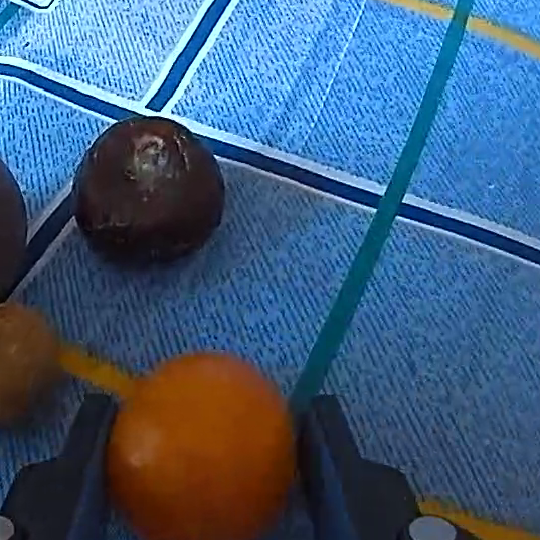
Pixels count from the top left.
(1) Would getting the orange at (199, 442) to the dark fruit at (149, 189) involve moving it closer to the camera or farther from the camera?
Solution: farther
(2) Up or down in the image: which way must the dark fruit at (149, 189) move to reach the orange at (199, 442)?
Solution: down
(3) Is the dark fruit at (149, 189) narrow enough for the jaws at an opening of 5.2 centimeters?
Solution: yes
